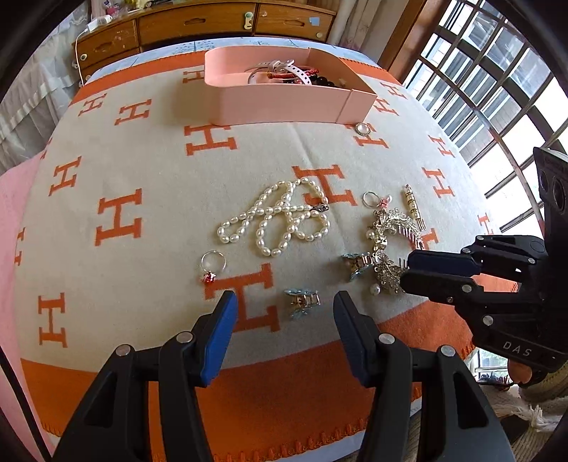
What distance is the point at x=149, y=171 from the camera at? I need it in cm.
15.7
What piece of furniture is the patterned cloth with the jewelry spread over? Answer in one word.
Table
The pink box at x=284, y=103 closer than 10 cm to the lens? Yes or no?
No
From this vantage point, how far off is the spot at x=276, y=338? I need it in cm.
13.0
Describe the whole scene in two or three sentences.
A cream cloth with orange H-shaped motifs and an orange border covers a table, with a pearl strand, rings and other small pieces of jewelry laid out on it. A pink box of jewelry sits at the far end, in front of a wooden piece of furniture with drawers. Black gripper arms reach in from the bottom and the right, near a window with a metal grille.
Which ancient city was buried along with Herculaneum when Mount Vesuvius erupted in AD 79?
Pompeii was buried along with Herculaneum in that eruption.
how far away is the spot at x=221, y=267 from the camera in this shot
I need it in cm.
14.1
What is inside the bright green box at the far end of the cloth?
The box is pink, not green; it holds jewelry.
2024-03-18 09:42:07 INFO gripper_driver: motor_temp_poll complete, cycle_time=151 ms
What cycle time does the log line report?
The log line reports a cycle time of 151 ms.
